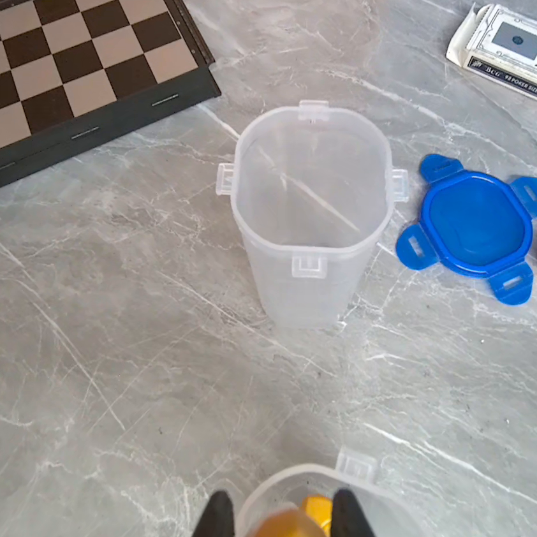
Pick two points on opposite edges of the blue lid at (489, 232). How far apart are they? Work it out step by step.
True size: about 8.5 cm
Edge pixels: (420, 216), (530, 243)
Size in pixels = sqrt((530 - 420)^2 + (243 - 216)^2) = 113 px
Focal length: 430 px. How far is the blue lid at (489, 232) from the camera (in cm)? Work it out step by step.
Distance = focal length * true size / size in pixels = 430 * 8.5 / 113 = 32.3 cm
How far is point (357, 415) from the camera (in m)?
0.29
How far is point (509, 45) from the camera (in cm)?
38.4
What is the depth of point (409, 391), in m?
0.30
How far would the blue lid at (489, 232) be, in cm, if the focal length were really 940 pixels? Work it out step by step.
Distance = focal length * true size / size in pixels = 940 * 8.5 / 113 = 70.7 cm
